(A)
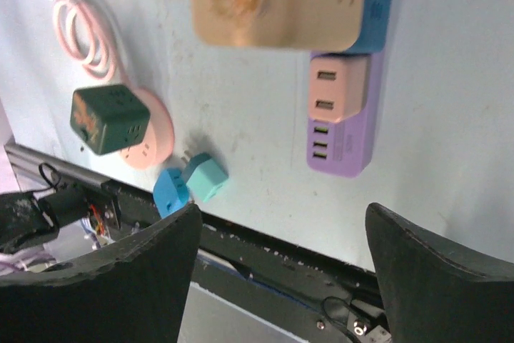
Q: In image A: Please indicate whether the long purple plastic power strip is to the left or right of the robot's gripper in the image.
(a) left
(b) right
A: (b)
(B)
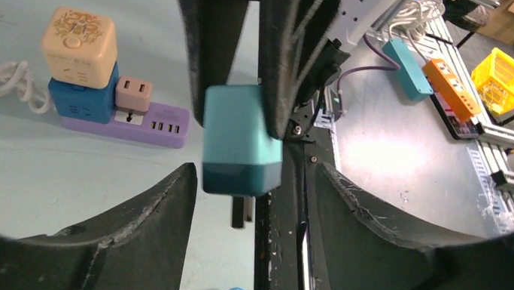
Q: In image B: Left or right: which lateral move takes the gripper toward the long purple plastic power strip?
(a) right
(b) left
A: (b)
